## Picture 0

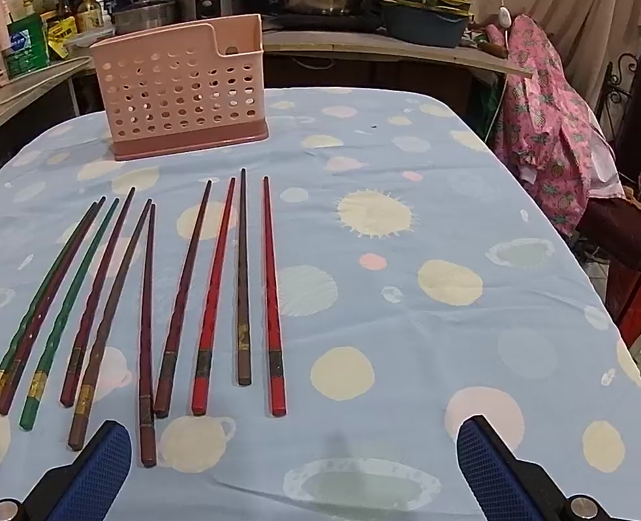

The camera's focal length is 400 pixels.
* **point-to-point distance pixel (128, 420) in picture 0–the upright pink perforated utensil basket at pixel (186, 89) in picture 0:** 13.6 inches
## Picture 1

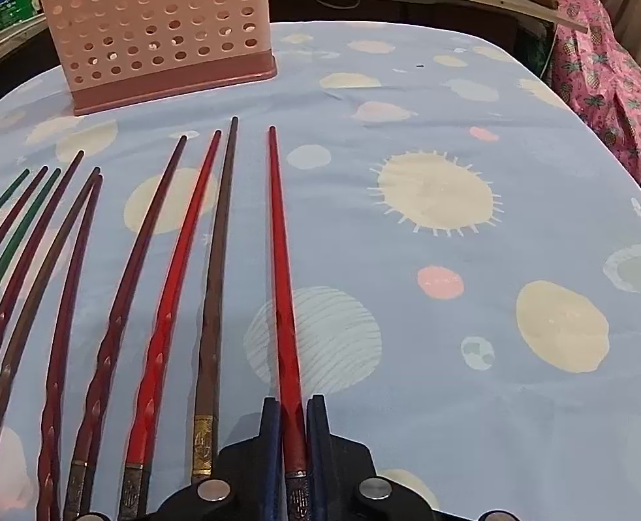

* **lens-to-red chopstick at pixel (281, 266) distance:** 6.5 inches
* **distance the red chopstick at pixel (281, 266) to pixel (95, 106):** 10.3 inches
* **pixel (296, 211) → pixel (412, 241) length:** 2.2 inches
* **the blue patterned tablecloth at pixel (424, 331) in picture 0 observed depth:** 9.5 inches
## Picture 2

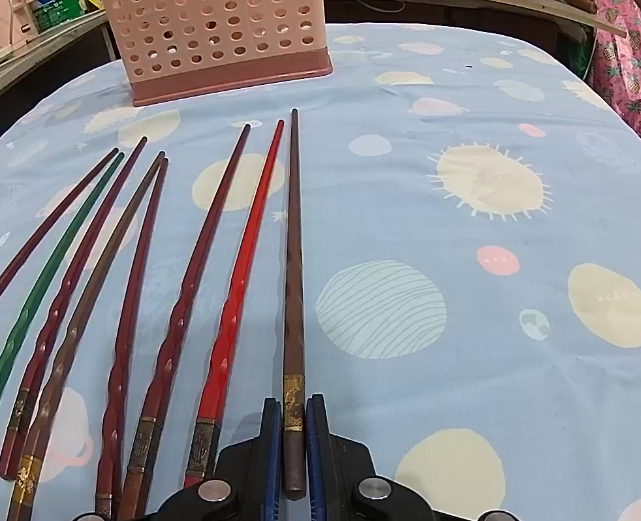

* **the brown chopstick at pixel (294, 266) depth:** 6.6 inches
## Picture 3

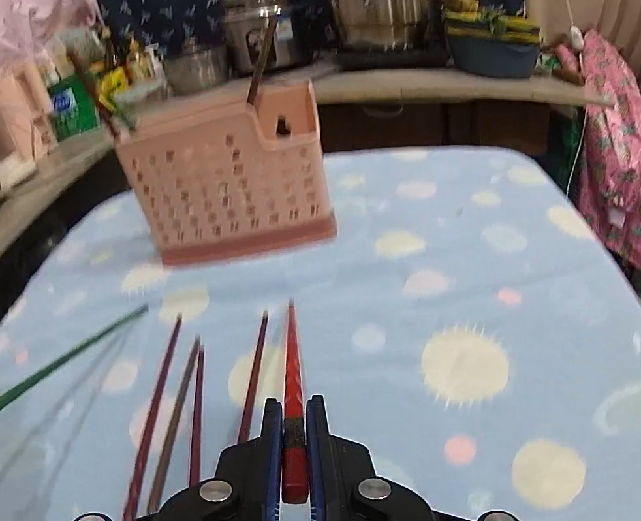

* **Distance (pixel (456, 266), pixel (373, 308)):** 3.4 inches
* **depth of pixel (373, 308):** 12.2 inches
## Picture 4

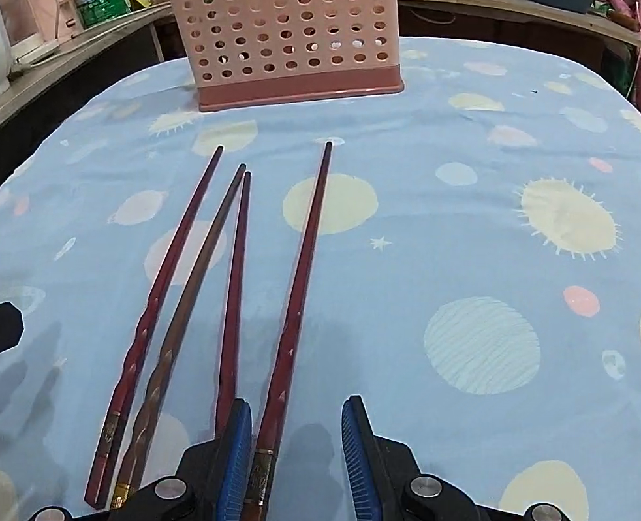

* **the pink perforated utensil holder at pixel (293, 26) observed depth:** 11.3 inches
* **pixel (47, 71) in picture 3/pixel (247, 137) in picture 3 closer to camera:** pixel (247, 137) in picture 3
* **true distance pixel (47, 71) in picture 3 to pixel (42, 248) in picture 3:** 28.7 inches
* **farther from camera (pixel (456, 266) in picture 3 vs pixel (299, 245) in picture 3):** pixel (299, 245) in picture 3
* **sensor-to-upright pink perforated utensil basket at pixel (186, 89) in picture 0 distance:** 15.6 inches
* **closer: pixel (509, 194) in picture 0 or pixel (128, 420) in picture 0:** pixel (128, 420) in picture 0
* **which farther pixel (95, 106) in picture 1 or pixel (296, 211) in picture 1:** pixel (95, 106) in picture 1
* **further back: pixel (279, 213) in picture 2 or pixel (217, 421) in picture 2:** pixel (279, 213) in picture 2
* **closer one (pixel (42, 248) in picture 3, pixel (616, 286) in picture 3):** pixel (616, 286) in picture 3
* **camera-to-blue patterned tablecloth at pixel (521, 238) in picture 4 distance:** 7.5 inches
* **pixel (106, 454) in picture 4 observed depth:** 5.1 inches
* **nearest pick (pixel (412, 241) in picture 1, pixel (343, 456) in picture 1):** pixel (343, 456) in picture 1
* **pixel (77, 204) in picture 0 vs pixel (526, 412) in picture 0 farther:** pixel (77, 204) in picture 0
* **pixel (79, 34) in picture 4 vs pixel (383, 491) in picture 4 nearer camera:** pixel (383, 491) in picture 4
